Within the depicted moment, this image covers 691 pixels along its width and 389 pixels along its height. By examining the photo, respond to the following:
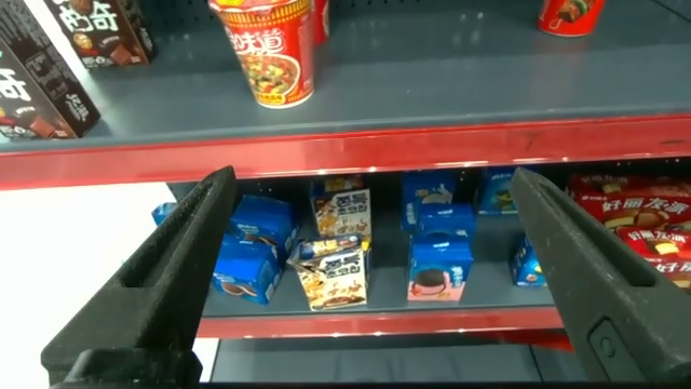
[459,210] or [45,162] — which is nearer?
[45,162]

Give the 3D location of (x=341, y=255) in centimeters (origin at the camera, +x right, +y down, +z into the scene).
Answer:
(0.1, 8.4, 54.8)

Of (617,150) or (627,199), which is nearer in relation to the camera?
(617,150)

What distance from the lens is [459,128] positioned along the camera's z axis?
0.330m

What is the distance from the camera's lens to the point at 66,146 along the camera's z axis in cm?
36.5

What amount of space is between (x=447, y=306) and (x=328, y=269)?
0.234 m

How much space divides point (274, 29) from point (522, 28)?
1.091 feet

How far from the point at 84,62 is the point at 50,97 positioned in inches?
6.75

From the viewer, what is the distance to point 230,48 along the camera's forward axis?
484mm

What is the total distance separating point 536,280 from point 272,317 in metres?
0.474

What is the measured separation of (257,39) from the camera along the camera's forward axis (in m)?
0.313

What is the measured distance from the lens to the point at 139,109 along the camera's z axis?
1.296ft

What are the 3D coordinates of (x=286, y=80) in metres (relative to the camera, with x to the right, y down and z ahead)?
(-0.052, -0.115, 0.347)

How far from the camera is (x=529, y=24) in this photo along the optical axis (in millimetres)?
463

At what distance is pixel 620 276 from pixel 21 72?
438 millimetres

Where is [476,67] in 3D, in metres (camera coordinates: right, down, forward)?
(0.150, -0.147, 0.396)

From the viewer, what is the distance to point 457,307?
25.03 inches

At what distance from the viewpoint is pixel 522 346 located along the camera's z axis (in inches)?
36.79

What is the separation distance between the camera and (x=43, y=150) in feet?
1.201

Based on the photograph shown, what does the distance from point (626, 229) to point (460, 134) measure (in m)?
0.456

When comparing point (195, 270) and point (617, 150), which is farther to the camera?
point (617, 150)

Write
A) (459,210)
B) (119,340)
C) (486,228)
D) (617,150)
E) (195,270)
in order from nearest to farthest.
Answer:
(119,340) < (195,270) < (617,150) < (459,210) < (486,228)

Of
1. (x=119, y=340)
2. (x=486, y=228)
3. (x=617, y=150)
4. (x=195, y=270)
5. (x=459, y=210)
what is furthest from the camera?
(x=486, y=228)
